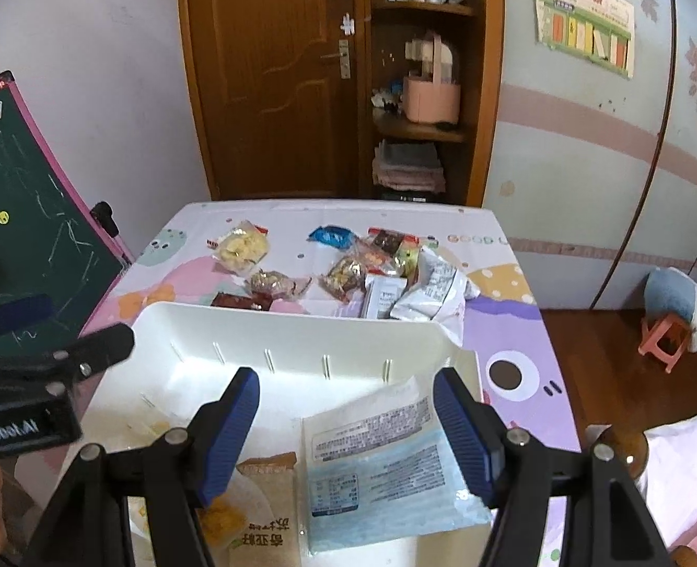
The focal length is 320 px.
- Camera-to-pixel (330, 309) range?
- 39.6 centimeters
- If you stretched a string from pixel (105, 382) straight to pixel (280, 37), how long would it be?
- 152.6 centimeters
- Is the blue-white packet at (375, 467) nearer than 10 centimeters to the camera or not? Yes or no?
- no
